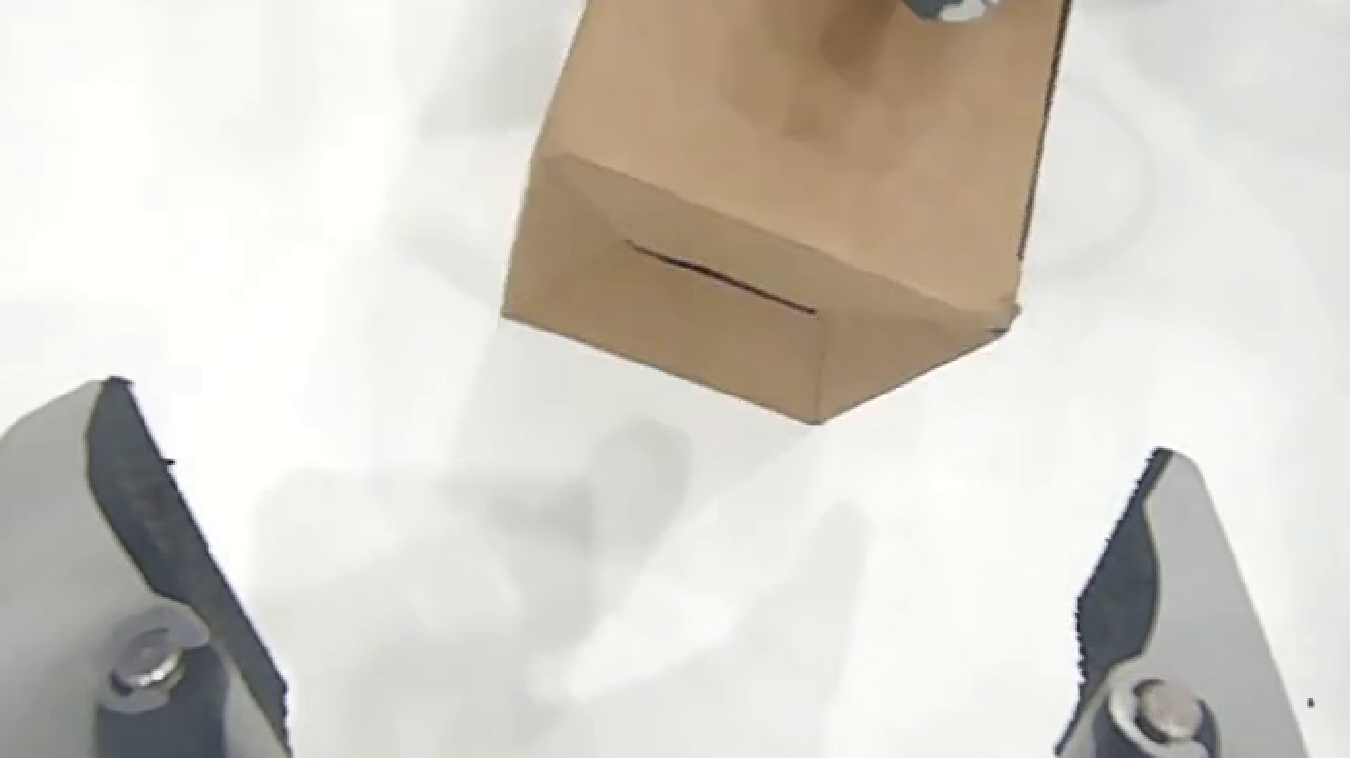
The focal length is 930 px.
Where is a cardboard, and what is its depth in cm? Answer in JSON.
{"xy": [780, 185], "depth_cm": 14.3}
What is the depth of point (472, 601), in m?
0.195
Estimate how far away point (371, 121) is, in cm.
21.2
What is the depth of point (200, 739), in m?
0.070
